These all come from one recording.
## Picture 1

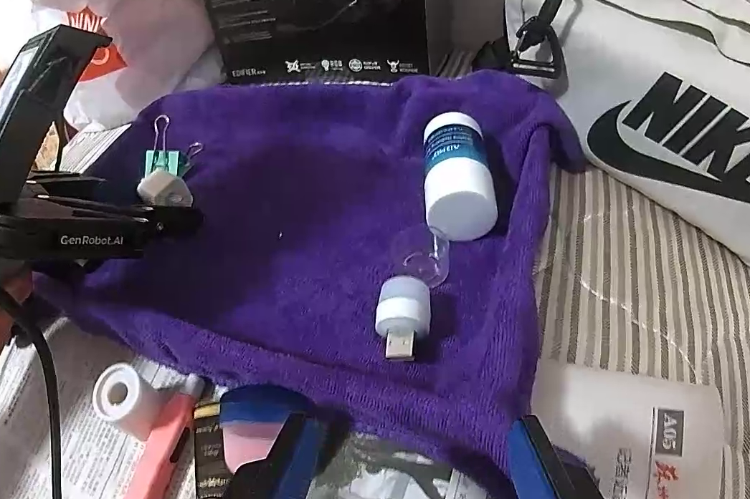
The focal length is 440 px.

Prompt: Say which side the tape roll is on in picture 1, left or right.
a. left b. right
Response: a

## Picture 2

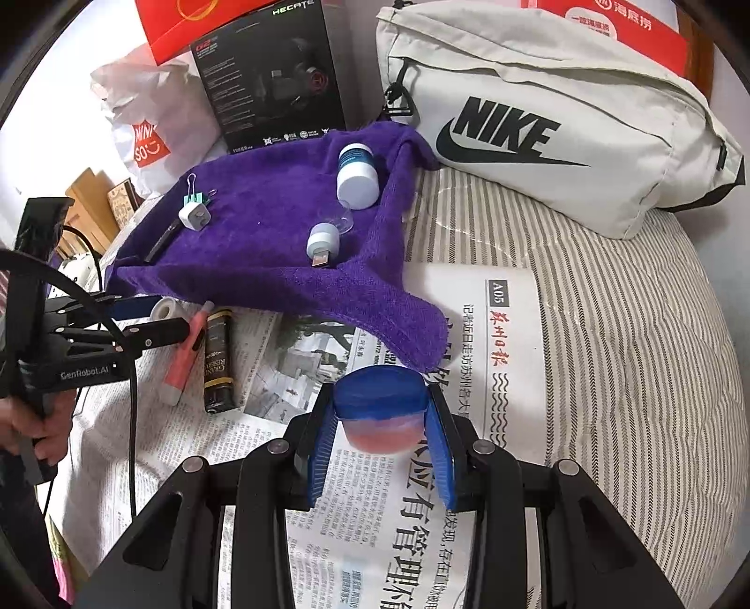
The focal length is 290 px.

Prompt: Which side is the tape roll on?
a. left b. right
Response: a

